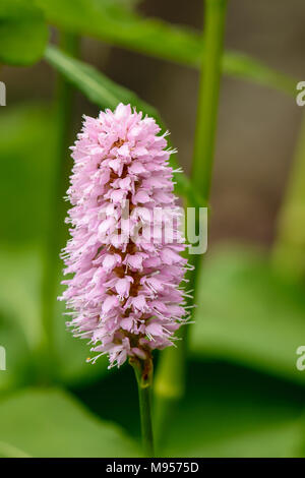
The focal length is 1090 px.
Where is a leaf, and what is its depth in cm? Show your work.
Pixel: (112, 99)
Edges: (49, 46), (203, 202)
Apparent size = √((203 - 49)² + (202 - 46)²) = 219 px
Physical size ≈ 5.5 cm
Distance = focal length × physical size / apparent size = 1090 × 5.5 / 219 = 27.4 cm
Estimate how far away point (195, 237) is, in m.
0.275
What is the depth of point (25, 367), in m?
0.384
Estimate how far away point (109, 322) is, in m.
0.220
